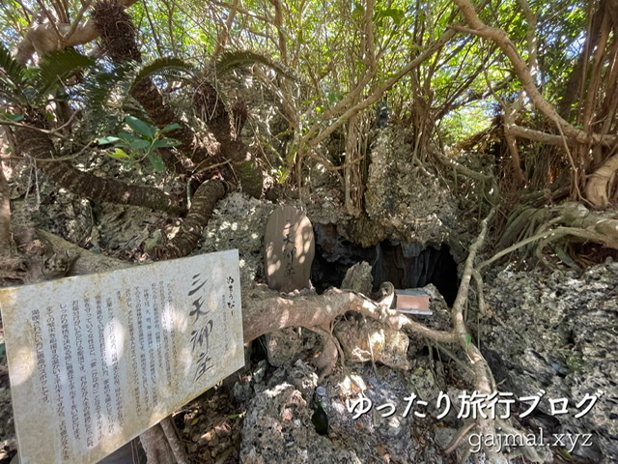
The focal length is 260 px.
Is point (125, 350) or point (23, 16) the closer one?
point (125, 350)

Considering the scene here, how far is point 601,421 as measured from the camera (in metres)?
2.15

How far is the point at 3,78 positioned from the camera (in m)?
1.93

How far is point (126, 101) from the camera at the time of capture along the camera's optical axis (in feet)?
7.21

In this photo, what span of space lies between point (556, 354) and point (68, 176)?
478 cm

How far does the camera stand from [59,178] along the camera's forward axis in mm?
2344

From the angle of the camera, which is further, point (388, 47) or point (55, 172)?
point (388, 47)

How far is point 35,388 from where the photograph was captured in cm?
95

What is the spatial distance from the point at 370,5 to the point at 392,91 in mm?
2004

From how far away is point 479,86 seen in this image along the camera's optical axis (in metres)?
4.22

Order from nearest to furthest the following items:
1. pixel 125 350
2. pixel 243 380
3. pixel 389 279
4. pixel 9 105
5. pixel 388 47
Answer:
pixel 125 350 < pixel 9 105 < pixel 243 380 < pixel 388 47 < pixel 389 279

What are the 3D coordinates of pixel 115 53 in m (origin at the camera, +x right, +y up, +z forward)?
(-1.43, 1.31, 1.92)

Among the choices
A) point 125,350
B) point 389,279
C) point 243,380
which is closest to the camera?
point 125,350

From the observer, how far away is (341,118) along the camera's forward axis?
2.58 metres

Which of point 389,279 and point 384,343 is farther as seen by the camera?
point 389,279

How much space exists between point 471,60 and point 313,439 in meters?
4.98

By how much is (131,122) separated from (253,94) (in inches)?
118

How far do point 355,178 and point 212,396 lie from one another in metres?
3.19

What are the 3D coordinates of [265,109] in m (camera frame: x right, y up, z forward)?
(-0.67, 1.85, 3.95)

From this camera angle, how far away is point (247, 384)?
2729 millimetres

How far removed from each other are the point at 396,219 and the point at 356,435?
8.34ft

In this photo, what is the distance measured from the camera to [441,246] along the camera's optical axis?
412cm

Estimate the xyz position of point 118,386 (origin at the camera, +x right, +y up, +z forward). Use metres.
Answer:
(-0.84, -0.68, 1.15)
